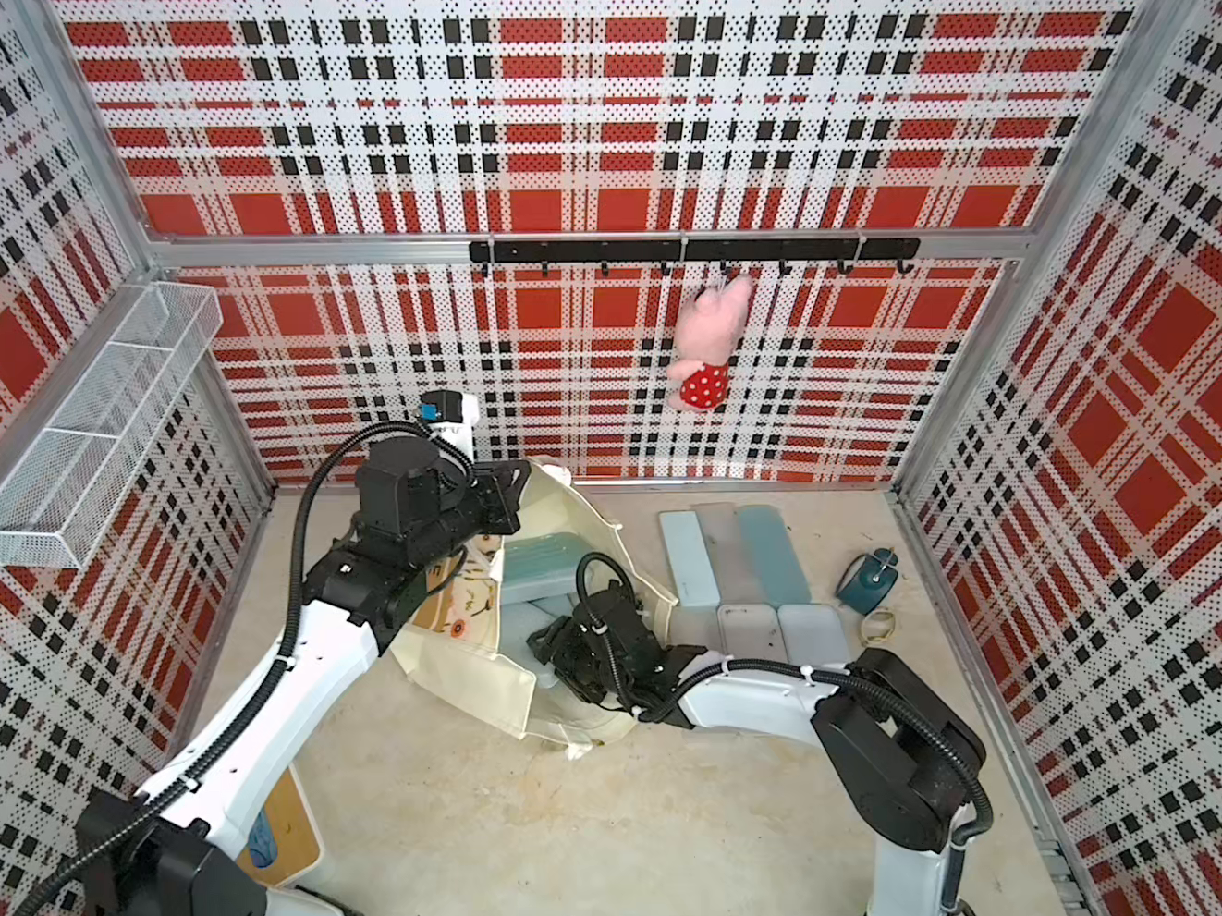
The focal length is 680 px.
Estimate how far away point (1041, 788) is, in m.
0.931
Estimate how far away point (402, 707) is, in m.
0.964
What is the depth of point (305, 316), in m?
1.014
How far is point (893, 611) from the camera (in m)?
1.033
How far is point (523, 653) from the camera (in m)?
0.912
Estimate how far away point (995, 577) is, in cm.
103.8
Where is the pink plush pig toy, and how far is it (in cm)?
(707, 327), 93.3 cm
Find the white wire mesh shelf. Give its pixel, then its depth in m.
(53, 511), 0.694 m
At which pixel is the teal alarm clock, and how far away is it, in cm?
(867, 580), 100.0 cm
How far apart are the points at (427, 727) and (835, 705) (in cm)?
58.5
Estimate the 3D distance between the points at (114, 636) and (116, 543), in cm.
11.8
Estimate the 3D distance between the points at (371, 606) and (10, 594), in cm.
45.9
